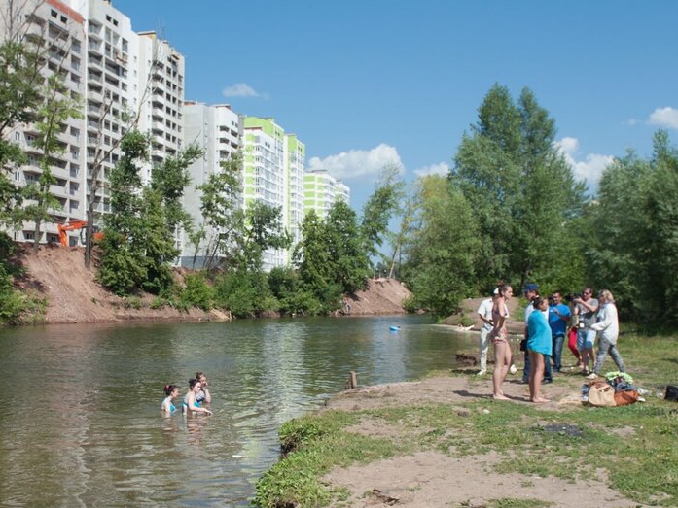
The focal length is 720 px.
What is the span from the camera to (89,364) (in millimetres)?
26348

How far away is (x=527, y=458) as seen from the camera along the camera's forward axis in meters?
9.81

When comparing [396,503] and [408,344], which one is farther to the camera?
[408,344]

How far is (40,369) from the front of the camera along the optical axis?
24.4 meters

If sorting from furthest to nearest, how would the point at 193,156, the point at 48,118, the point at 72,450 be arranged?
the point at 193,156 > the point at 48,118 > the point at 72,450

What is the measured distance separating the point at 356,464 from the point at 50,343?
3048cm

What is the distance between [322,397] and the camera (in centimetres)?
1867

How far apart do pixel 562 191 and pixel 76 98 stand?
41157mm

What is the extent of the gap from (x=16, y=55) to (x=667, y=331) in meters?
50.3

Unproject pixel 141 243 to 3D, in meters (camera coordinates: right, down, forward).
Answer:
(-19.06, -1.02, 67.75)

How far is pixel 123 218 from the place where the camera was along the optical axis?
6821 centimetres

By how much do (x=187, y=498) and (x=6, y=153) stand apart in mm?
52443

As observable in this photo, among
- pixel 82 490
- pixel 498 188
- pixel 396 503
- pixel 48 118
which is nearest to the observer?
pixel 396 503

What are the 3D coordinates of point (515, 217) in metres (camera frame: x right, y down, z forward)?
(11.12, -2.34, 47.14)

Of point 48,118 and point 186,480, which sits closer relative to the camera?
point 186,480

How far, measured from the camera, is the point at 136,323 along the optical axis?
194ft

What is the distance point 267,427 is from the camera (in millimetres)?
14755

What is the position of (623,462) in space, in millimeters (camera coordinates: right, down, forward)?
(3532, 2625, 9345)

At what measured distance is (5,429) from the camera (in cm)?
1400

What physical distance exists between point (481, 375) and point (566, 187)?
4940cm

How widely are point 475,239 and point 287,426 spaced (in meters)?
35.3

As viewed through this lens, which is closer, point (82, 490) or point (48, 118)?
point (82, 490)

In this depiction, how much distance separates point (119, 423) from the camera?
15.0 m
